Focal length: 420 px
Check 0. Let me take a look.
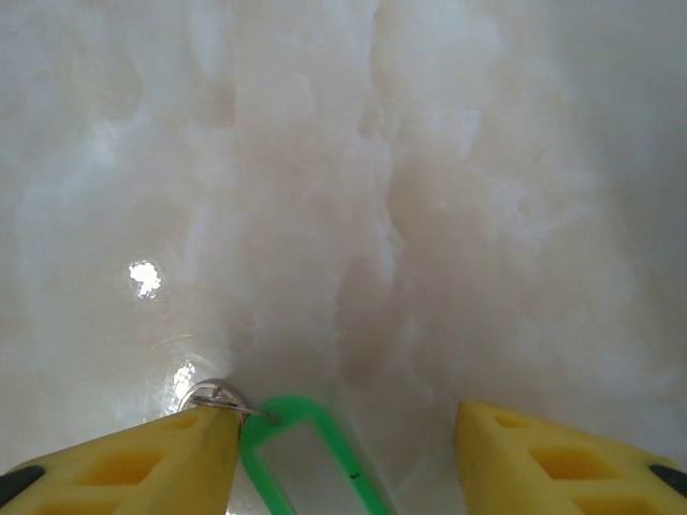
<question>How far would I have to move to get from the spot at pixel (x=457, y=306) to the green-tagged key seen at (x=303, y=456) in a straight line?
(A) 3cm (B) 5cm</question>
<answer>B</answer>
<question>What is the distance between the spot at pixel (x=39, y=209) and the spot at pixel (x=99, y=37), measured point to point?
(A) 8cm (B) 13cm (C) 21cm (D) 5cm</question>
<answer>D</answer>
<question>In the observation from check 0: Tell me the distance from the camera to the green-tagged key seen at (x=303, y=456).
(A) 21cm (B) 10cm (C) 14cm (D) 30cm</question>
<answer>B</answer>
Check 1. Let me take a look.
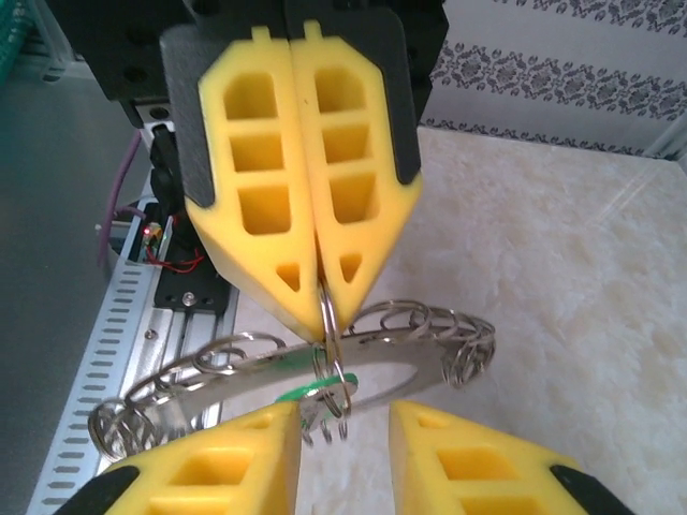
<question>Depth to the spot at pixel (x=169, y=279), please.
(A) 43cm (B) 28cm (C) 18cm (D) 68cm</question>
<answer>A</answer>
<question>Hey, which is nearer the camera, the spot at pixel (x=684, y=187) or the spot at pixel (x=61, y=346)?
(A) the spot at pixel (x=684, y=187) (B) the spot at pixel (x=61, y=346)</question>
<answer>B</answer>
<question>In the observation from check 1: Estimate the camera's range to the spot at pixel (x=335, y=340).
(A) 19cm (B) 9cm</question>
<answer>B</answer>
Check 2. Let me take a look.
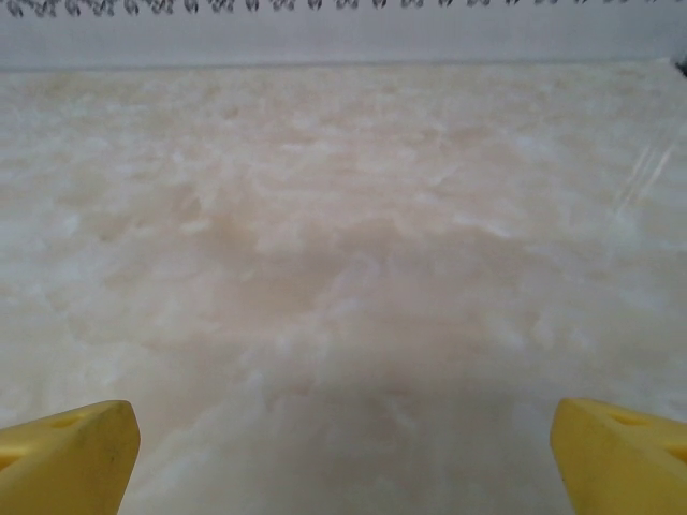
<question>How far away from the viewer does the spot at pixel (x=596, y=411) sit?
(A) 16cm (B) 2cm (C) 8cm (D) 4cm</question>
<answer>C</answer>
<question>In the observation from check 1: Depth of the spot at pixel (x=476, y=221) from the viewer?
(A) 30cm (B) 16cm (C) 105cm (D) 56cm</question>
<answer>D</answer>
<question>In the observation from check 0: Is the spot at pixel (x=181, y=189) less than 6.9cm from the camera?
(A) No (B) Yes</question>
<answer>A</answer>
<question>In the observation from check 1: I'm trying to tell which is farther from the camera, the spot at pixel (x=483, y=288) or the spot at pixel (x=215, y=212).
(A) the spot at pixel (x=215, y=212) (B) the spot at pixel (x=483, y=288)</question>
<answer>B</answer>
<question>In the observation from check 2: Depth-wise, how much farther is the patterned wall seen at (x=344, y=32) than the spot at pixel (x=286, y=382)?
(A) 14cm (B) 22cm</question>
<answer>B</answer>
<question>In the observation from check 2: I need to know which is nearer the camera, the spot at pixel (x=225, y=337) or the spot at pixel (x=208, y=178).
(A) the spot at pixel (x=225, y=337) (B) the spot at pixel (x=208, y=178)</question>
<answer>A</answer>
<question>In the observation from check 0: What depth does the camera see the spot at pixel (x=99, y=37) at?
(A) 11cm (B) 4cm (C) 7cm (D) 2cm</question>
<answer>A</answer>
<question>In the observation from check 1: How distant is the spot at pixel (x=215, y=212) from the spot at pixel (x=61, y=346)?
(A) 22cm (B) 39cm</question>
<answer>B</answer>
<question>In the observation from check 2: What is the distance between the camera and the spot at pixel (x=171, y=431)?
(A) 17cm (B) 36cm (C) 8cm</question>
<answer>A</answer>
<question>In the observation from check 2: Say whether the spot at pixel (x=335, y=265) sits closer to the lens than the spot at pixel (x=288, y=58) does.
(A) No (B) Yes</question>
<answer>B</answer>
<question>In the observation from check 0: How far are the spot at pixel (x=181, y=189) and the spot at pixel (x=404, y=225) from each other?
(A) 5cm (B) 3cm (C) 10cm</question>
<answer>A</answer>
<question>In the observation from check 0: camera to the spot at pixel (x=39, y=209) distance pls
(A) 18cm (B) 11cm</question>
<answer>B</answer>
